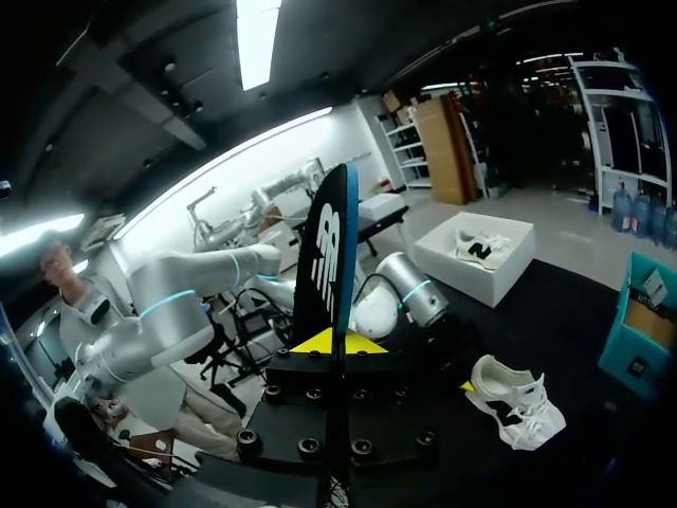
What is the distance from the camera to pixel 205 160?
3992 mm

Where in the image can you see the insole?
(328, 254)

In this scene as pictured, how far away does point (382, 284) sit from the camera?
1.732 feet

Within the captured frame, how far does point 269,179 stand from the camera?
4.478m

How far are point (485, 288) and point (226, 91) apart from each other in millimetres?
4324

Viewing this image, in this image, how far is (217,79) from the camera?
228.0 cm

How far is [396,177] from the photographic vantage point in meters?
5.158

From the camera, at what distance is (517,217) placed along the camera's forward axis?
2.161 m

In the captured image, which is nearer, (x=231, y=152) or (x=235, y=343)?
(x=235, y=343)

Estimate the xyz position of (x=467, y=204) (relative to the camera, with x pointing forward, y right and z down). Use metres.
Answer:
(3.142, 2.036, -0.719)

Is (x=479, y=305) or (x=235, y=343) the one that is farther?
(x=235, y=343)

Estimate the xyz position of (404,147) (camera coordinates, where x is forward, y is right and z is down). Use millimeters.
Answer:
(4539, 1448, -2295)

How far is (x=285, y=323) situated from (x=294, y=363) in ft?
7.314

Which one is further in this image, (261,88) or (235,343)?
(261,88)

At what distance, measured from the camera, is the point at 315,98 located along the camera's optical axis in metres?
4.291

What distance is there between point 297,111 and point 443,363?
5244 millimetres

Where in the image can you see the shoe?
(515, 402)

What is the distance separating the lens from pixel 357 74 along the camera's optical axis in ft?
13.591

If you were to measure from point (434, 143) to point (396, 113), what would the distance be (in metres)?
1.904
